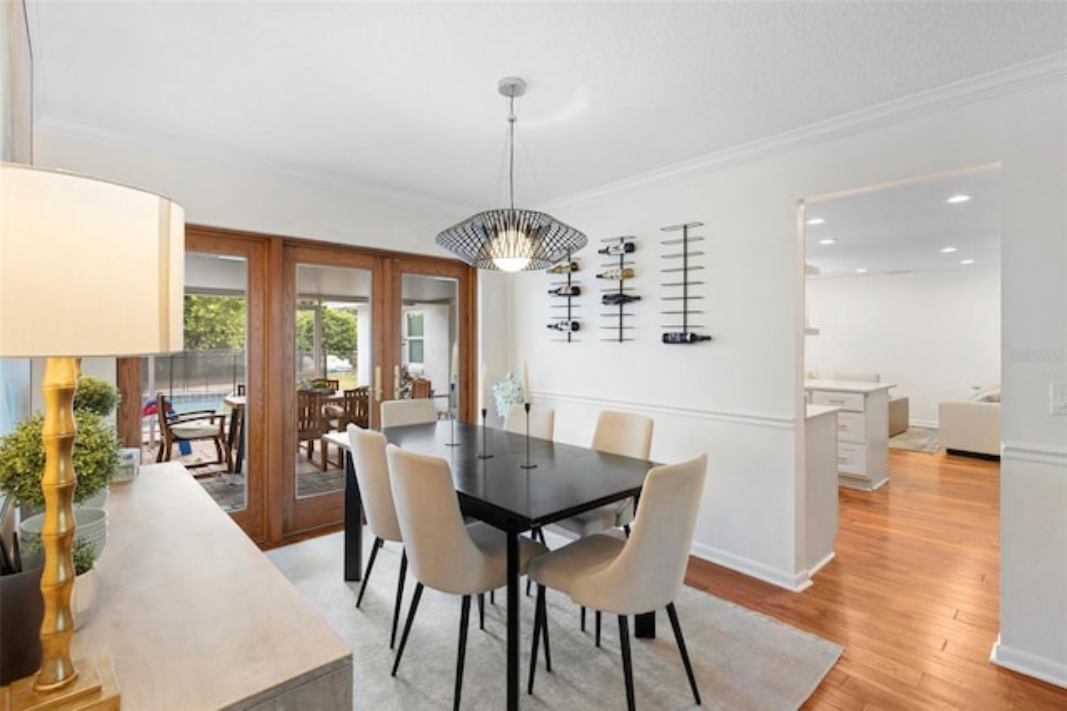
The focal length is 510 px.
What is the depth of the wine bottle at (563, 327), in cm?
430.3
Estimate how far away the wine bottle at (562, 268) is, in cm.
429.3
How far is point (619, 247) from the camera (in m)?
3.86
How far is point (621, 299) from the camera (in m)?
3.89
